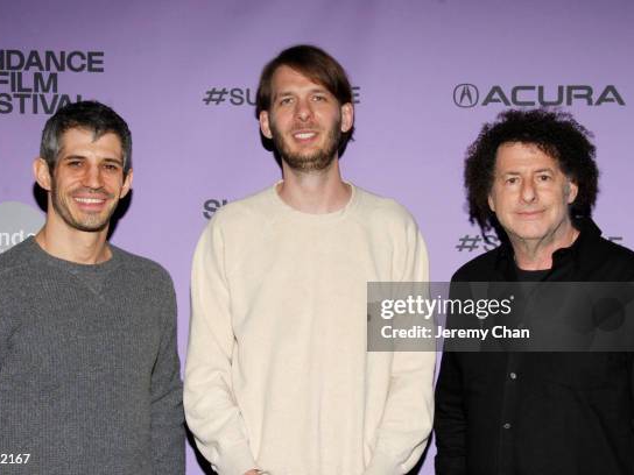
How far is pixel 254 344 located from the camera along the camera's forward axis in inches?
83.1

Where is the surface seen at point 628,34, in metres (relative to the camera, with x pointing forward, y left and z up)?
(2.76, -1.26, 0.82)

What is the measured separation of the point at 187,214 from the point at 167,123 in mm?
376

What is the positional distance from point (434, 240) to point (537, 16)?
3.26ft

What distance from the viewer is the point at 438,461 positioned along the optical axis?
2343mm

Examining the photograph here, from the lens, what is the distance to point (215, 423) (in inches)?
79.8

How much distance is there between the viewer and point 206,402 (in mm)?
2048

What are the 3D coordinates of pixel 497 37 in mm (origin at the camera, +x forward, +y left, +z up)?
(2756, -727, 807)

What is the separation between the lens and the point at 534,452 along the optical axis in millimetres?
2043

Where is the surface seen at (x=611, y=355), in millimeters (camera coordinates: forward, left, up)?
(2034, -874, -351)

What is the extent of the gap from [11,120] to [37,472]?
150cm

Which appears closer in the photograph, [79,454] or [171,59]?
[79,454]

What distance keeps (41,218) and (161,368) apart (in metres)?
0.94

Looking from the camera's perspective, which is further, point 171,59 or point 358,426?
point 171,59

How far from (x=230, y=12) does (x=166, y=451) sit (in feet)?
5.59

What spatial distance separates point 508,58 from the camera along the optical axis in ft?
9.04

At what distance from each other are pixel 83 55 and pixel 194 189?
2.32 feet

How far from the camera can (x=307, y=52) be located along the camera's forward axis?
2320mm

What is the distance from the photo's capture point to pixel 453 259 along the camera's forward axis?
2.76m

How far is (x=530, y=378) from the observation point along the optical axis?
6.81 feet

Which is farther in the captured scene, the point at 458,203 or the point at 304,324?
the point at 458,203
